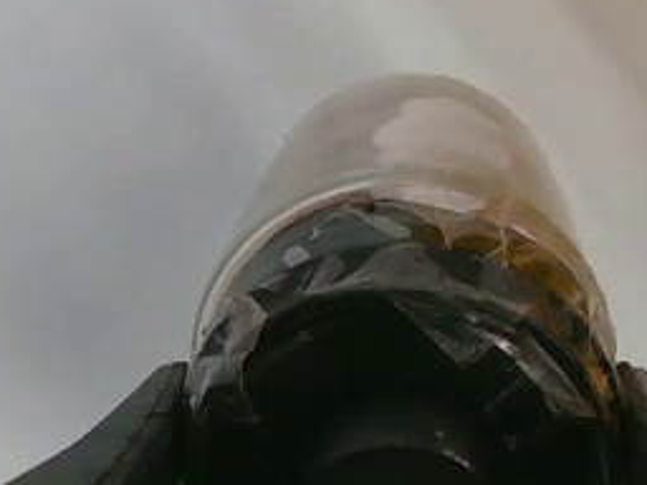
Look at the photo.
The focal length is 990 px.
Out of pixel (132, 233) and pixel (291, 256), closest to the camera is pixel (291, 256).
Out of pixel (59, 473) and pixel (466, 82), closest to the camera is pixel (59, 473).
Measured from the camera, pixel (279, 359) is 11.5cm away.
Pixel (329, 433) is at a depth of 11.3cm.
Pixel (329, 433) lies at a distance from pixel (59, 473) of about 2.9cm.
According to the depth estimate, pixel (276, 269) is 12.3cm from the camera.
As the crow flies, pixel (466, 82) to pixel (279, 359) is 24.7cm.
